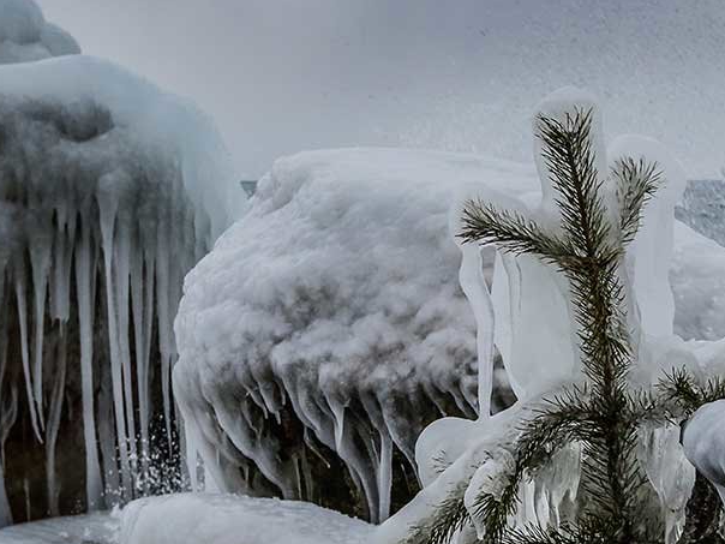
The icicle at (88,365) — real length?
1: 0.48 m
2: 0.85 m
2
